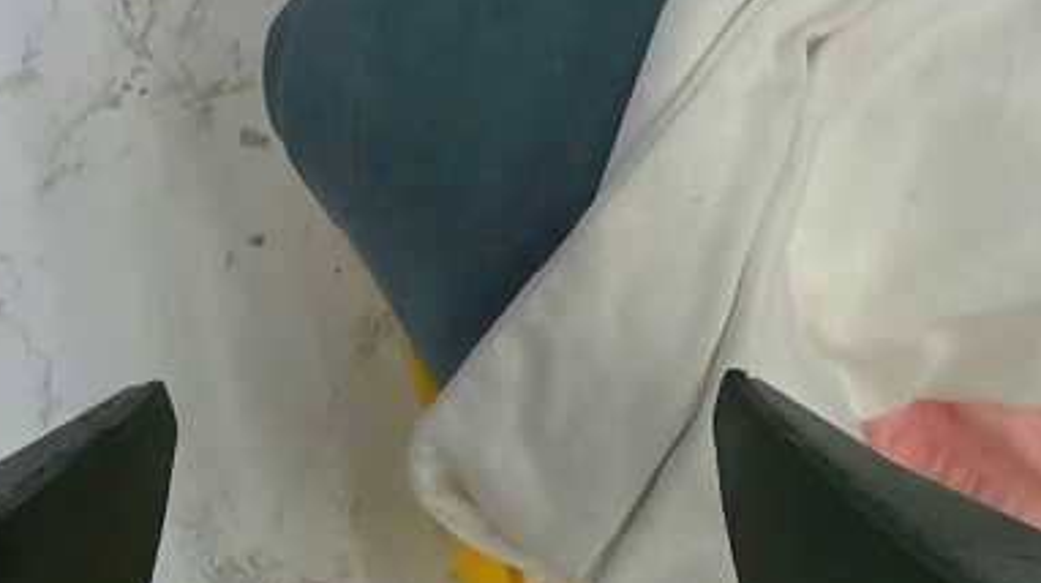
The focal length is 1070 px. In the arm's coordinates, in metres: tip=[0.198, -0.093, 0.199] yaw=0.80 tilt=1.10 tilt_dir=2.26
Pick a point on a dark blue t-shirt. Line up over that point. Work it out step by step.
Dark blue t-shirt: at (519, 28)
Going straight down, the gripper lands at: (325, 462)
Gap right in the picture ≈ 0.032 m
Gap up in the picture ≈ 0.091 m
Picture right, in the arm's axes = (cos(yaw), sin(yaw)) = (cos(0.80), sin(0.80)) = (0.697, 0.717)
Picture up, in the arm's axes = (-sin(yaw), cos(yaw)) = (-0.717, 0.697)
Move = gap right × picture right + gap up × picture up = 0.032 × (0.697, 0.717) + 0.091 × (-0.717, 0.697) = (-0.043, 0.086) m
Target = tip + move = (0.198, -0.093) + (-0.043, 0.086) = (0.155, -0.007) m
Distance to move = √((-0.043)² + 0.086²) = 0.096 m
Lined up already (within 0.02 m)? 0.096 ≥ 0.02, so no
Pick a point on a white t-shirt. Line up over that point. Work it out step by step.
White t-shirt: at (927, 219)
Going straight down, the gripper lands at: (325, 462)
Gap right in the picture ≈ 0.127 m
Gap up in the picture ≈ 0.050 m
Picture right, in the arm's axes = (cos(yaw), sin(yaw)) = (cos(0.80), sin(0.80)) = (0.697, 0.717)
Picture up, in the arm's axes = (-sin(yaw), cos(yaw)) = (-0.717, 0.697)
Move = gap right × picture right + gap up × picture up = 0.127 × (0.697, 0.717) + 0.050 × (-0.717, 0.697) = (0.053, 0.126) m
Target = tip + move = (0.198, -0.093) + (0.053, 0.126) = (0.251, 0.033) m
Distance to move = √(0.053² + 0.126²) = 0.137 m
Lined up already (within 0.02 m)? 0.137 ≥ 0.02, so no
